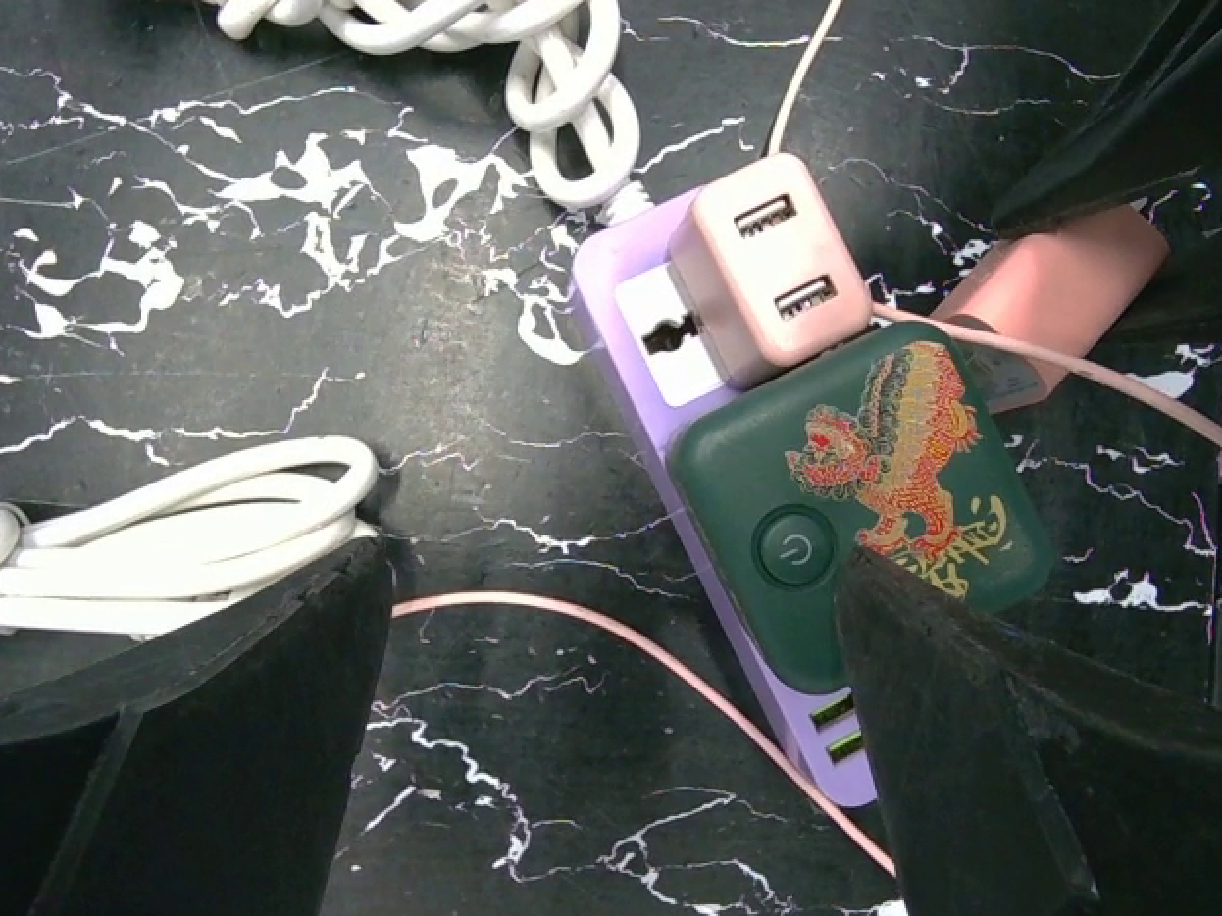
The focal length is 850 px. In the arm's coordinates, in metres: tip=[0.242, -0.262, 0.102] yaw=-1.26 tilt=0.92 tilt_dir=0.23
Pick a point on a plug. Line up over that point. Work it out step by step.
Plug: pixel (775, 291)
Spot straight below the gripper: (583, 536)
Error right in the picture ≈ 0.035 m
Error up in the picture ≈ 0.052 m
Picture right, in the arm's axes = (cos(yaw), sin(yaw)) = (cos(-1.26), sin(-1.26)) = (0.306, -0.952)
Picture up, in the arm's axes = (-sin(yaw), cos(yaw)) = (0.952, 0.306)
Move = error right × picture right + error up × picture up = 0.035 × (0.306, -0.952) + 0.052 × (0.952, 0.306) = (0.060, -0.017) m
New position = tip + move = (0.242, -0.262) + (0.060, -0.017) = (0.302, -0.279) m
Distance to move = √(0.060² + (-0.017)²) = 0.062 m
Lined up before moving (within 0.02 m)? 0.062 ≥ 0.02, so no
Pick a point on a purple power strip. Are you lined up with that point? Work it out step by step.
Purple power strip: pixel (624, 297)
Spot straight below the gripper: (583, 536)
Error right in the picture ≈ 0.009 m
Error up in the picture ≈ 0.060 m
Picture right, in the arm's axes = (cos(yaw), sin(yaw)) = (cos(-1.26), sin(-1.26)) = (0.306, -0.952)
Picture up, in the arm's axes = (-sin(yaw), cos(yaw)) = (0.952, 0.306)
Move = error right × picture right + error up × picture up = 0.009 × (0.306, -0.952) + 0.060 × (0.952, 0.306) = (0.060, 0.010) m
New position = tip + move = (0.242, -0.262) + (0.060, 0.010) = (0.302, -0.252) m
Distance to move = √(0.060² + 0.010²) = 0.061 m
Lined up (within 0.02 m)? 0.061 ≥ 0.02, so no
